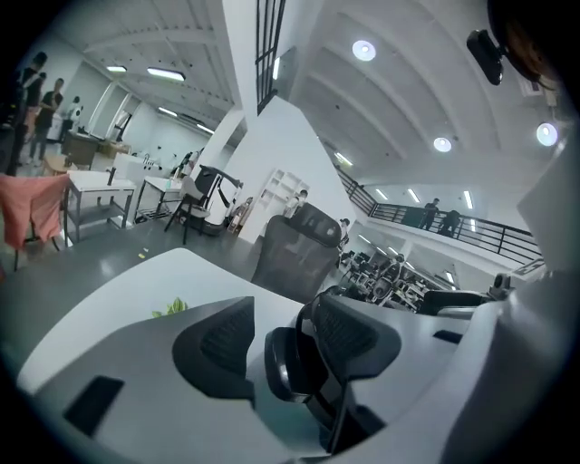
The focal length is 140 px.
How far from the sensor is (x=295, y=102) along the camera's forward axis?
4819 millimetres

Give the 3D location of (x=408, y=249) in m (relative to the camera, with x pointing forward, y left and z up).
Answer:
(3.660, -3.970, -0.737)

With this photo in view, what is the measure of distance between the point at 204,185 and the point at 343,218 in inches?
145.36

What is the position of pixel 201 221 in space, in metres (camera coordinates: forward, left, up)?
(2.066, 1.447, 0.099)

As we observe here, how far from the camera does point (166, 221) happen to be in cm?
177.0

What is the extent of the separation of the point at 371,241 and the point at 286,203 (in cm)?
478.7

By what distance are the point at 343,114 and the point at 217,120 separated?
4.882 meters

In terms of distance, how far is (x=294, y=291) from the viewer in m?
0.813

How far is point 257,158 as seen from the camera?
128.26 inches

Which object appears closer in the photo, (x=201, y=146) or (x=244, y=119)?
(x=244, y=119)

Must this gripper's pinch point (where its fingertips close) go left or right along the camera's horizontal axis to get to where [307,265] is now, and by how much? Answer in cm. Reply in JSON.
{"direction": "right", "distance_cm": 11.3}

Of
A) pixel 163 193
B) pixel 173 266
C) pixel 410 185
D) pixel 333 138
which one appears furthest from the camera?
pixel 333 138

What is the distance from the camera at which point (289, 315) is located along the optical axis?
419mm

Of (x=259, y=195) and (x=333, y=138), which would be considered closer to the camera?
(x=259, y=195)

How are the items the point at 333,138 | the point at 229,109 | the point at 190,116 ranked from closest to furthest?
the point at 229,109
the point at 190,116
the point at 333,138

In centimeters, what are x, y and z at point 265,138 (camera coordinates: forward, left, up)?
(319.5, 60.9, 234.5)

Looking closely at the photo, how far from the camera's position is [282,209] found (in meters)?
3.516

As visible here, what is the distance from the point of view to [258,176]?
3335 mm

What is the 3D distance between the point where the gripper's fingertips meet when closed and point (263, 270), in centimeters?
67.3

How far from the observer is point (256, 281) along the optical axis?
727 mm

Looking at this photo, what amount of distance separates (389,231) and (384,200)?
2.639m

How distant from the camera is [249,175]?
3.298 meters

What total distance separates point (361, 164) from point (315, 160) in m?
4.569

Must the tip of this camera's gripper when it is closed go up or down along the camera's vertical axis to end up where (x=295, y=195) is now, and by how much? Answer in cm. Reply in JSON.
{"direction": "up", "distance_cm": 89.6}

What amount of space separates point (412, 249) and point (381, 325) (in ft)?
19.070

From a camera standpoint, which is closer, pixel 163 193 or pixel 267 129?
pixel 163 193

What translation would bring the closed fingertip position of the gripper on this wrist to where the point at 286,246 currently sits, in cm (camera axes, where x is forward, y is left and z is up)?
(67.0, 1.7, -5.3)
